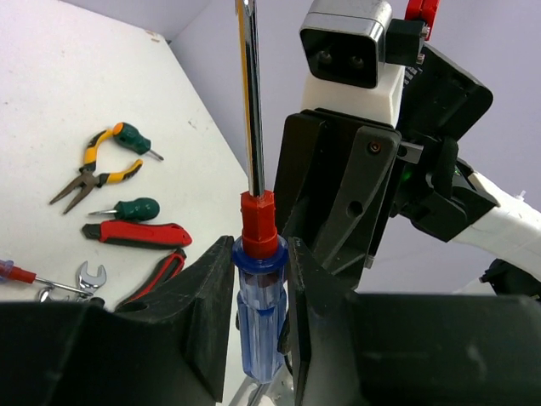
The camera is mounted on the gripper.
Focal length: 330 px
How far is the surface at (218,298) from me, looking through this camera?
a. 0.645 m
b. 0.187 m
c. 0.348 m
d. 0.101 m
d
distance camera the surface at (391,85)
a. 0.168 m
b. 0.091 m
a
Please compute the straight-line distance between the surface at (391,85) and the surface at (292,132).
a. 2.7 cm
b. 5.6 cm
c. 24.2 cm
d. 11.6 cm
b
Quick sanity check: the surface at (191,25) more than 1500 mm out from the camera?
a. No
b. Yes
a
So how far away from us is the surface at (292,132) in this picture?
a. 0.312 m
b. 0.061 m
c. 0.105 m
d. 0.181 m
d
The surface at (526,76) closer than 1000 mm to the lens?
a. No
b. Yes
b
